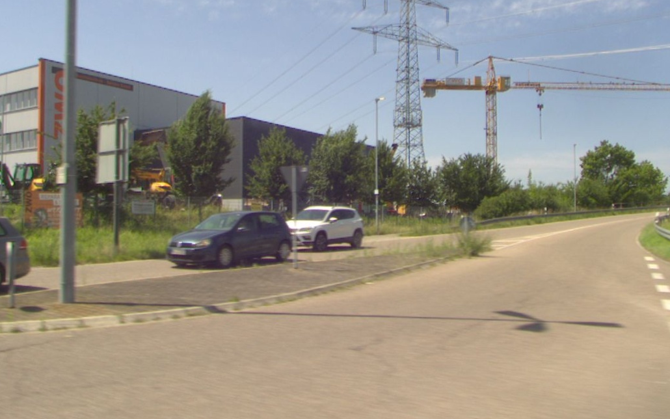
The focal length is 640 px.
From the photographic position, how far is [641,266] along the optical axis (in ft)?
67.8

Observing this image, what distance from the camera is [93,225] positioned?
102 feet

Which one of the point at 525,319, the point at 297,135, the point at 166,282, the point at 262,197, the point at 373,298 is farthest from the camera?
the point at 297,135

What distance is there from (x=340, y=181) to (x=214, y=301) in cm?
4077

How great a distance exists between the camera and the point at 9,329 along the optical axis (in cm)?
810

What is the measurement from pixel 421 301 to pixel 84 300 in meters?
5.75

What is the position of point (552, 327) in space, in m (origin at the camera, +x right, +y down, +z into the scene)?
(3.10, 1.62, 9.24)

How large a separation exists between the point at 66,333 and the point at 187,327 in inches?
60.4

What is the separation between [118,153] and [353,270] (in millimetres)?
8749

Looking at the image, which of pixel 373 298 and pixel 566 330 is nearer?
pixel 566 330

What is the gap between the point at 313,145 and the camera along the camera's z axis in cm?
5205

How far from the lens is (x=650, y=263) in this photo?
69.9ft

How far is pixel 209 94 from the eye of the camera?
1555 inches

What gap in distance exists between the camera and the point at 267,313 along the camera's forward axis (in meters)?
9.89

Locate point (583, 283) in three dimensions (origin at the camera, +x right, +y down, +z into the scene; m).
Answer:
(5.94, 1.70, 15.55)

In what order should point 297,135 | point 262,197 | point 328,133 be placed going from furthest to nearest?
point 297,135
point 328,133
point 262,197

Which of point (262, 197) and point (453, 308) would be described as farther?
point (262, 197)

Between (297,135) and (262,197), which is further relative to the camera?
(297,135)

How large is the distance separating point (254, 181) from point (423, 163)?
24271 mm

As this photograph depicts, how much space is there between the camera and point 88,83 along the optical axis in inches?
2246

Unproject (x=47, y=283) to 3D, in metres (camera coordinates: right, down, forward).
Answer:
(-5.98, 1.48, 13.07)

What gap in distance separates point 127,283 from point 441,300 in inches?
236

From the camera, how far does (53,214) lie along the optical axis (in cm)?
2908
